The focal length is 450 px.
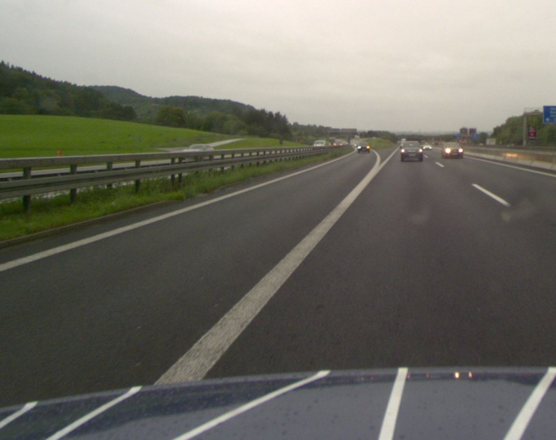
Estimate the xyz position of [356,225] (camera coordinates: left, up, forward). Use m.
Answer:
(-1.64, -0.14, 9.07)

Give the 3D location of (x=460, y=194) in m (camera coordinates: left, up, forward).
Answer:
(-5.51, 0.68, 12.62)

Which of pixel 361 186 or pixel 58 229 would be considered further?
pixel 361 186

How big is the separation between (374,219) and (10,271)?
5976 millimetres

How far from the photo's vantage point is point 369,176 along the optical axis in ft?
68.5

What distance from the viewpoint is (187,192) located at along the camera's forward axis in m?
15.7

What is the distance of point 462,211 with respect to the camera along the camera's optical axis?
9.85 m

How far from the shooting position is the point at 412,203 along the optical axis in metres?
11.5

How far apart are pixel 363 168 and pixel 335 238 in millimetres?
19535

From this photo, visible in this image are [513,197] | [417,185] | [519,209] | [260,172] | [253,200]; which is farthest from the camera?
[260,172]

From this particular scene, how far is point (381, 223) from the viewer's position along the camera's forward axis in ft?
29.7

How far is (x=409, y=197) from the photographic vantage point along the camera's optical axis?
490 inches

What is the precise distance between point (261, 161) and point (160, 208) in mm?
12149

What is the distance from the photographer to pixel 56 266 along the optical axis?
778 cm

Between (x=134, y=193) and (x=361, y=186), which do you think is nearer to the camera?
(x=134, y=193)

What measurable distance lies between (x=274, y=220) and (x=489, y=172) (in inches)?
567

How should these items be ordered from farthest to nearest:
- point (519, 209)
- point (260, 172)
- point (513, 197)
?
point (260, 172) > point (513, 197) > point (519, 209)

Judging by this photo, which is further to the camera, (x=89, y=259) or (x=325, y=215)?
(x=325, y=215)

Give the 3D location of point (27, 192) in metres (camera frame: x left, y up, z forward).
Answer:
(4.61, 0.66, 10.46)

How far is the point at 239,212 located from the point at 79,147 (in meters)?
75.4

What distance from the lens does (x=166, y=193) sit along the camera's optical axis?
16468mm

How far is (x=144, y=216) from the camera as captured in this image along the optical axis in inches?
501

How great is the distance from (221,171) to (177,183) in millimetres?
2608
